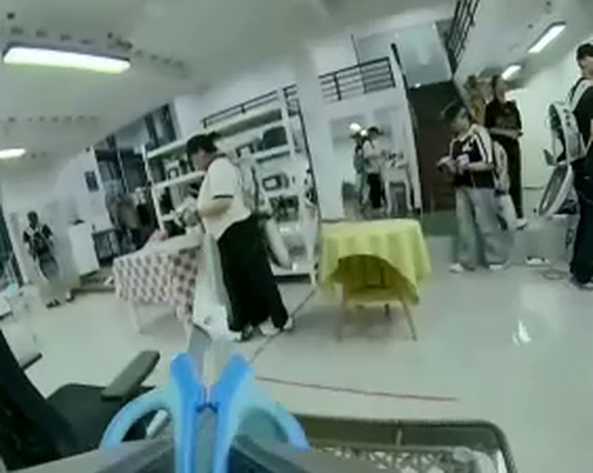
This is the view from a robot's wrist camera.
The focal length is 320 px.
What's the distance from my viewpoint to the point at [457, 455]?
Depth: 42.5 cm.
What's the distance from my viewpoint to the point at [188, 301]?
Depth: 228.3 cm.
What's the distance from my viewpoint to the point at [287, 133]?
Depth: 308.5 cm.
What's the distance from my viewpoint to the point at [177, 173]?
Depth: 377.1 cm.
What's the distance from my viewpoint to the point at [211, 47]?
Depth: 346.6 cm.
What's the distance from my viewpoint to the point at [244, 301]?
Depth: 230.9 cm.
